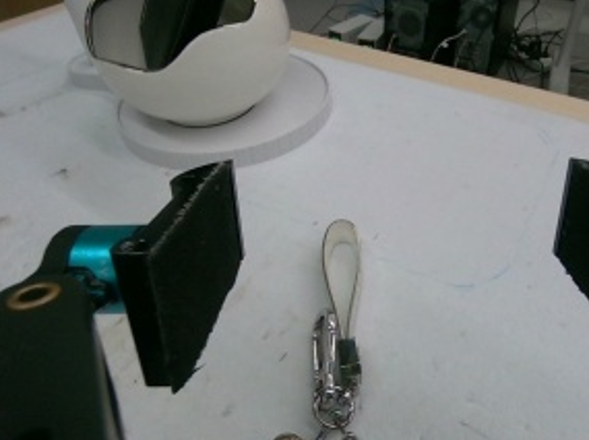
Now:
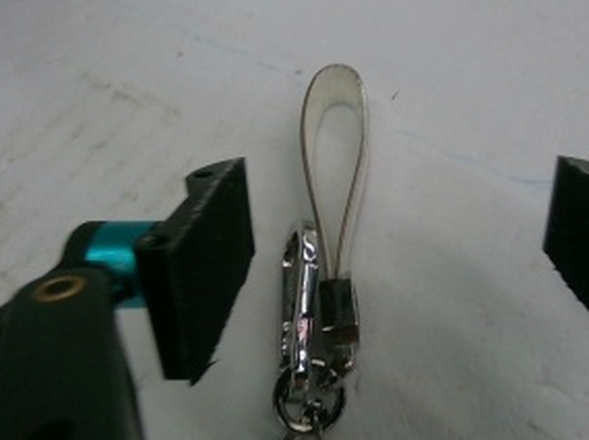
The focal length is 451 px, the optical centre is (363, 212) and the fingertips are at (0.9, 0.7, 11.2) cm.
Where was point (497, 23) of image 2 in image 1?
[438, 191]
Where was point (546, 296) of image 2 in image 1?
[470, 352]
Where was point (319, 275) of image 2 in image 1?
[337, 338]
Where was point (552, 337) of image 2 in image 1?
[474, 374]
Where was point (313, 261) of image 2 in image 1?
[333, 331]
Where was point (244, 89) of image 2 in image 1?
[282, 234]
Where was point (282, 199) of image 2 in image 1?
[309, 300]
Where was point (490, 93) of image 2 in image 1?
[435, 233]
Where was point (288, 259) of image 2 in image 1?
[316, 332]
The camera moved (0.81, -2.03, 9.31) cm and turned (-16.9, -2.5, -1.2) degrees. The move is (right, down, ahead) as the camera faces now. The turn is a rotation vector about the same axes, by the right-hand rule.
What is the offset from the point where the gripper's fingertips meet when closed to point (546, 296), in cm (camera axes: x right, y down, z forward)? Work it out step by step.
In image 1: (470, 352)
Lens distortion: small
Corrected for the turn = (470, 352) rotated by (16.9, 2.5, 1.2) degrees = (484, 218)
Parallax in y = 218 − 296 = -78 px
Pixels from centre = 218 − 212 = 6 px
Depth = (focal length × move down − pixels from centre × move ahead) / parallax = (451 × (-2.03) − 6 × 9.31) / (-78) = (-915.53 − 55.86) / (-78) = -971.39 / (-78) = 12.5 cm
Right of the camera = (x − centre x) × depth / focal length = (546 − 363) × 12.5 / 451 = 5.1 cm
Down from the camera = (y − centre y) × depth / focal length = (296 − 212) × 12.5 / 451 = 2.3 cm
From the fingertips = (right, down, depth) − fingertips = (5.1, 2.3, 12.5) − (0.9, 0.7, 11.2) = (4.2, 1.6, 1.3) cm
Is that point where the fingertips would close? no
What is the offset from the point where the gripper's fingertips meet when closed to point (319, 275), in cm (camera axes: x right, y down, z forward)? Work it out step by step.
In image 1: (337, 338)
Lens distortion: small
Corrected for the turn = (337, 338) rotated by (16.9, 2.5, 1.2) degrees = (356, 201)
Parallax in y = 201 − 275 = -74 px
Pixels from centre = 201 − 212 = -11 px
Depth = (focal length × move down − pixels from centre × move ahead) / parallax = (451 × (-2.03) − (-11) × 9.31) / (-74) = (-915.53 − (-102.41)) / (-74) = -813.12 / (-74) = 11.0 cm
Right of the camera = (x − centre x) × depth / focal length = (319 − 363) × 11.0 / 451 = -1.1 cm
Down from the camera = (y − centre y) × depth / focal length = (275 − 212) × 11.0 / 451 = 1.5 cm
From the fingertips = (right, down, depth) − fingertips = (-1.1, 1.5, 11.0) − (0.9, 0.7, 11.2) = (-2.0, 0.8, -0.2) cm
Is that point where the fingertips would close? yes
